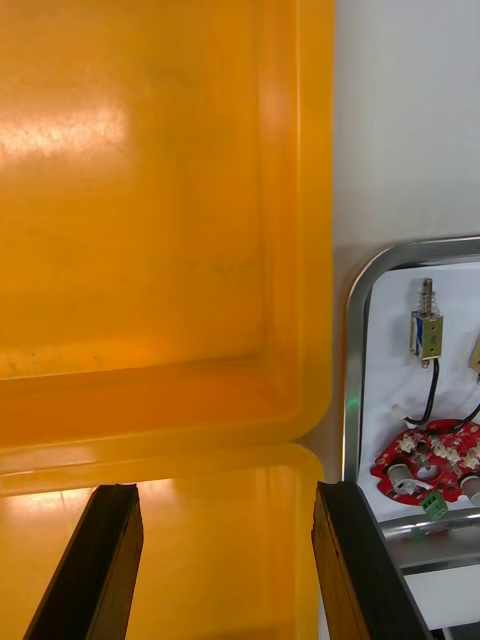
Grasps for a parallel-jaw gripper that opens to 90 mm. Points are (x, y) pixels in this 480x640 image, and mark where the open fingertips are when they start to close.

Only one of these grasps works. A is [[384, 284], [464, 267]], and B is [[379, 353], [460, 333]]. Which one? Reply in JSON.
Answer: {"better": "B", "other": "slips"}

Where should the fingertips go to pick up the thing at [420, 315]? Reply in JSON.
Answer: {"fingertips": [[395, 325], [447, 321]]}

